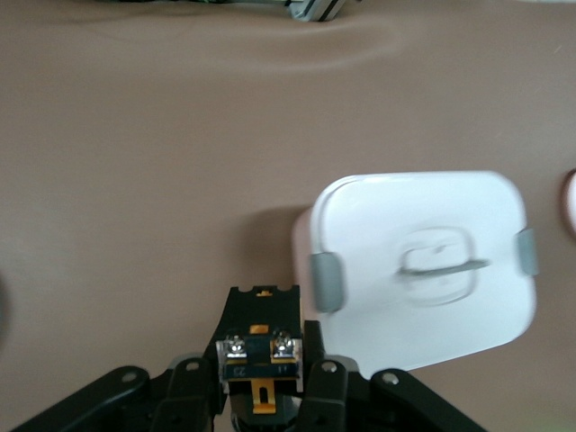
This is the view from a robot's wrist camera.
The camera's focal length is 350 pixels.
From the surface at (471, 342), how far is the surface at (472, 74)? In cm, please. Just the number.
52.5

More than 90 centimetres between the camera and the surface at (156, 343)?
No

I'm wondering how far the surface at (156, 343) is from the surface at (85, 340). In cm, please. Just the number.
8.4

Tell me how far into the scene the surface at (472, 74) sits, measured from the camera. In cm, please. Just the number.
68.7

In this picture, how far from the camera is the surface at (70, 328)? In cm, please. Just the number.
43.1

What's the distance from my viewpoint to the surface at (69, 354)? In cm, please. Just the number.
42.9

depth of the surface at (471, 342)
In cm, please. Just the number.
44.5

